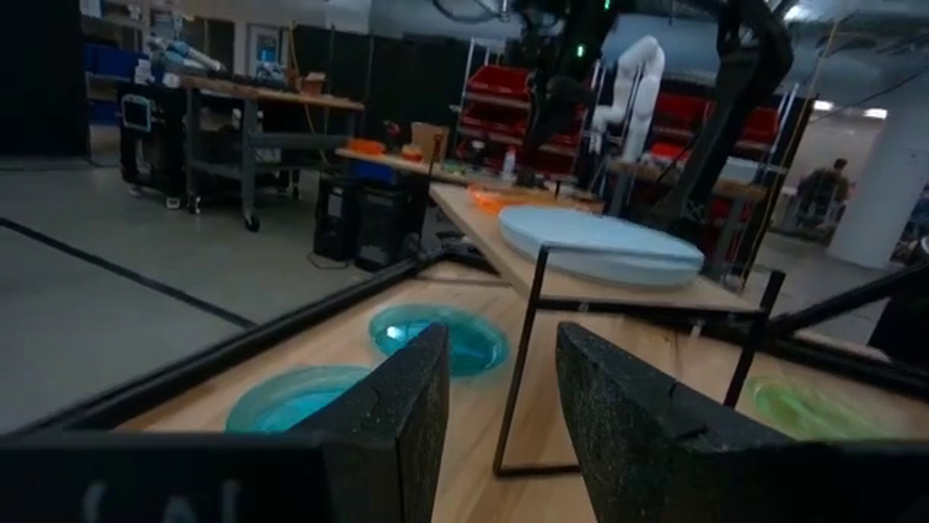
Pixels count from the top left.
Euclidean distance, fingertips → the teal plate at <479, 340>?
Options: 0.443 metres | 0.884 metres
0.443 metres
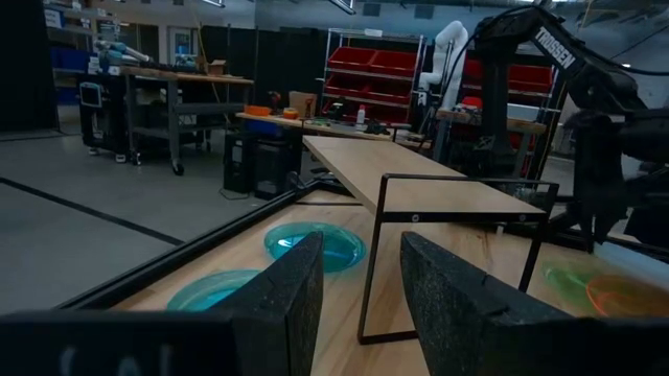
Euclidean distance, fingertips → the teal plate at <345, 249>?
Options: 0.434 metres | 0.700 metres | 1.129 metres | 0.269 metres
0.434 metres
